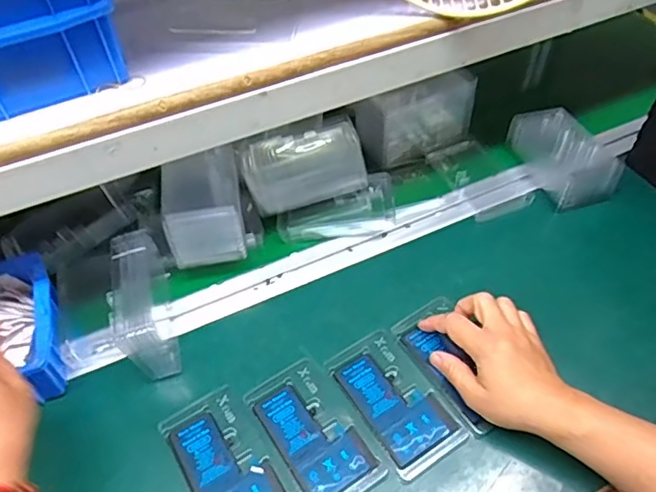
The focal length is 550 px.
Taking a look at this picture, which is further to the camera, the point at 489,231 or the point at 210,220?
the point at 489,231

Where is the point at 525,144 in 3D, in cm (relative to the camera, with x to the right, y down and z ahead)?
(24.7, -12.6, 68.3)

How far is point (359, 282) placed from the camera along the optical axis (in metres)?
0.58

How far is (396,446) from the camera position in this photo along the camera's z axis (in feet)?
1.51

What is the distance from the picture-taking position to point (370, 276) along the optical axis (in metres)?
0.58

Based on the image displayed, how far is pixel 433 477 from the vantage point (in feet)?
1.47

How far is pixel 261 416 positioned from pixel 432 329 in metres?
0.17

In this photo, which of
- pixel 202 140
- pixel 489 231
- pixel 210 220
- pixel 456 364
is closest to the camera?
pixel 202 140

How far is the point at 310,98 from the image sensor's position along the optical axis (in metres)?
0.46

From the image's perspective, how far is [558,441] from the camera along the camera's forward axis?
0.43 m

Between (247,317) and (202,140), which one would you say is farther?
(247,317)

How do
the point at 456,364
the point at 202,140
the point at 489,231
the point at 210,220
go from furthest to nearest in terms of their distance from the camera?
the point at 489,231, the point at 210,220, the point at 456,364, the point at 202,140

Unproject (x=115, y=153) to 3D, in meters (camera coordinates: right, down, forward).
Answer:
(-0.163, -0.071, 0.424)

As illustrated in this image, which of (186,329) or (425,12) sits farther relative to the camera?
(186,329)

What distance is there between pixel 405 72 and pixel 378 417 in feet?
0.99

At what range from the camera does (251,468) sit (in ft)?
1.47

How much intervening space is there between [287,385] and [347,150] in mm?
261

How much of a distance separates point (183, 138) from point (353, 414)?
0.895ft

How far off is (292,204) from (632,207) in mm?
395

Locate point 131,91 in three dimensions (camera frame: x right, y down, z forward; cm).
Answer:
(-14.6, -11.5, 41.3)

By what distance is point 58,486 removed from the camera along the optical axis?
1.512 ft

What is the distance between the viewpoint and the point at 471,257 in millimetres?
588

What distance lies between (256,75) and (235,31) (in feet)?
0.19
